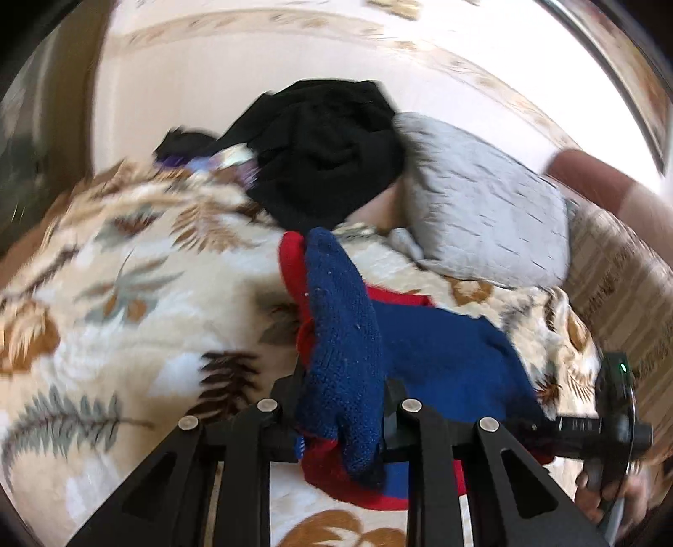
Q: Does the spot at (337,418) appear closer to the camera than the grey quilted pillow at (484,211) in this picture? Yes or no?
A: yes
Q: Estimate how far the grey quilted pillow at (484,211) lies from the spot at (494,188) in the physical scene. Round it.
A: 8 cm
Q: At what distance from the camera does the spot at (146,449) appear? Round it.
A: 13 cm
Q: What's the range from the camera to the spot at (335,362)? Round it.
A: 8 cm
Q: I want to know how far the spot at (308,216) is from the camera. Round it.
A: 47 cm
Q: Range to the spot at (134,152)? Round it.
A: 69 cm
